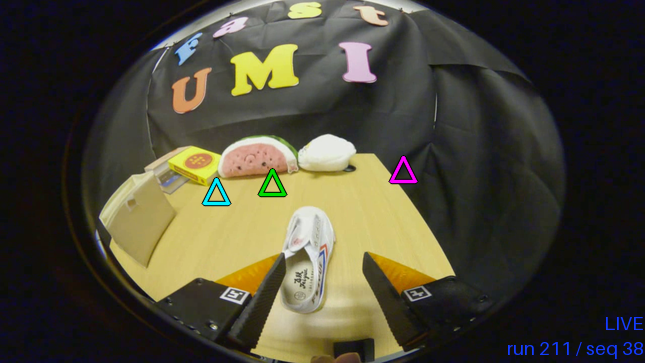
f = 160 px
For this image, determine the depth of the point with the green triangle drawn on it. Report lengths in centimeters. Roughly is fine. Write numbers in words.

fifty-one centimetres

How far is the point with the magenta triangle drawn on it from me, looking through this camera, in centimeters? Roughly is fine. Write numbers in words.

eighty-eight centimetres

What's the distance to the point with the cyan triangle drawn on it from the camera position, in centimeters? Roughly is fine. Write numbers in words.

forty-six centimetres

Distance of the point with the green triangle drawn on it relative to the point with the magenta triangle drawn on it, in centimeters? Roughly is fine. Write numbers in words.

seventy-three centimetres

